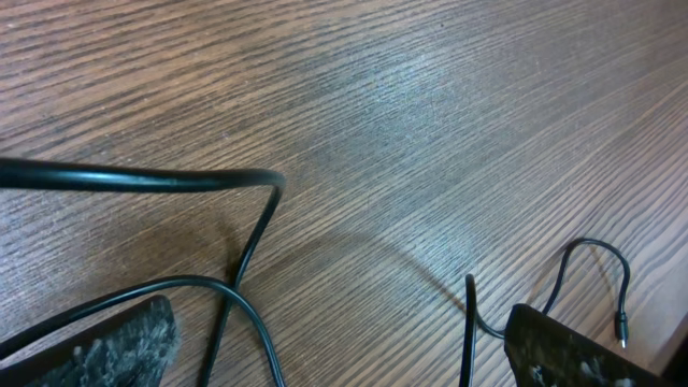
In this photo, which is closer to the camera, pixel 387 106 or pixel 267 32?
pixel 267 32

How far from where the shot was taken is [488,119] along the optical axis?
0.18 m

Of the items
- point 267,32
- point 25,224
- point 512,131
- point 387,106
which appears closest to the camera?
point 25,224

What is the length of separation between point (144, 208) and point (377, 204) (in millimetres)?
90

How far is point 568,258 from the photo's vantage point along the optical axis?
22.4 cm

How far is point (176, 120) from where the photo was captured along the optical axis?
11.6cm

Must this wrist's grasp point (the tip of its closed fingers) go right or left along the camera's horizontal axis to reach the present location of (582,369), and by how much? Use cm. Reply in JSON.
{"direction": "right", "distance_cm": 4.7}

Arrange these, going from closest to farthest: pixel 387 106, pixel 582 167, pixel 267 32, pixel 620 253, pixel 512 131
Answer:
pixel 267 32 → pixel 387 106 → pixel 512 131 → pixel 582 167 → pixel 620 253

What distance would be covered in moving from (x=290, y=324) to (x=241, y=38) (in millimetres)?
110

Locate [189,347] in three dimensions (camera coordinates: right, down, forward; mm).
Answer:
(-54, 54, 122)

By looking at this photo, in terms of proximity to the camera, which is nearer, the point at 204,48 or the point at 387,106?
the point at 204,48

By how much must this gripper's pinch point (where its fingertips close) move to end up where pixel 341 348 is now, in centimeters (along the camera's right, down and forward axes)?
(0.0, 3.3, 5.5)

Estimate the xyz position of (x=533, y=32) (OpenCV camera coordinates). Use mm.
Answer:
(108, -93, 197)

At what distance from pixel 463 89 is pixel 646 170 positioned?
0.666 feet

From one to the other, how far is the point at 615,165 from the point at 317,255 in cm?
23.6

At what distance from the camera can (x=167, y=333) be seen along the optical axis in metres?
0.09

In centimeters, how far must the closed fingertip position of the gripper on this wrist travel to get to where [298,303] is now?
4.9

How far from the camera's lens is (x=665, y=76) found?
10.85 inches

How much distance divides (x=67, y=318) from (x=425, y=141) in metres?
0.15

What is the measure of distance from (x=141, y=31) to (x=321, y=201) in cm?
8.4

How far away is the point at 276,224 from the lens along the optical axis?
0.13m

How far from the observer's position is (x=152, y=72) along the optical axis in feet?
0.37

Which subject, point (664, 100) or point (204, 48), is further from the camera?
point (664, 100)

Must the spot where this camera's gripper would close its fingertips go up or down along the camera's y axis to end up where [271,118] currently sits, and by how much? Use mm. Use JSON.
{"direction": "up", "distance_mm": 62}

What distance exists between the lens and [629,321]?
272mm

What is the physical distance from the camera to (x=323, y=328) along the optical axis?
0.15 metres

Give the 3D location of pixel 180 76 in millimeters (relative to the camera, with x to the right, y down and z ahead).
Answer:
(-55, -39, 115)
